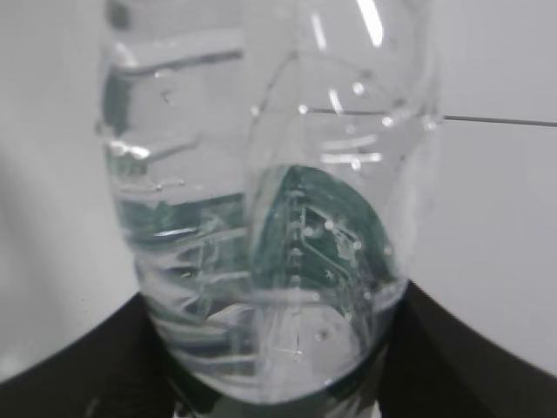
Euclidean the surface at (464, 393)–the surface at (40, 127) = 195 millimeters
lens-to-surface at (464, 393) distance = 61 millimeters
real distance the surface at (30, 261) to the surface at (164, 401) = 133 millimeters
depth at the surface at (40, 127) = 192 millimeters
depth at the surface at (71, 327) = 232 millimeters
spatial distance the surface at (94, 30) to the surface at (78, 218) = 99 millimeters
